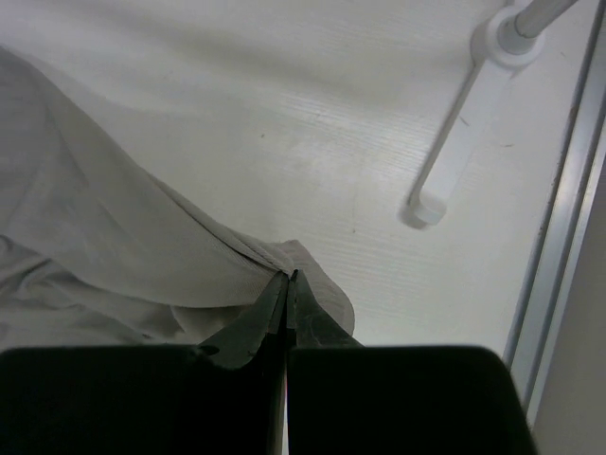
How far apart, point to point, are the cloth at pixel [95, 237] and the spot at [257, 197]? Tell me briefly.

0.150 meters or so.

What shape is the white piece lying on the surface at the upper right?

It is a long, narrow bar with a rounded end.

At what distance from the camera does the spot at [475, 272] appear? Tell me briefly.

I'd estimate 0.366 meters.

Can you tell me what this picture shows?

A dark gripper is at a bunched grey cloth on a pale surface, with a long white stand-like piece and a metallic rail off to the right.

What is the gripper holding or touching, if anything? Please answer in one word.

Cloth

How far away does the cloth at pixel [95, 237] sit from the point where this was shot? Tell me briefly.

It's roughly 0.335 meters from the lens.

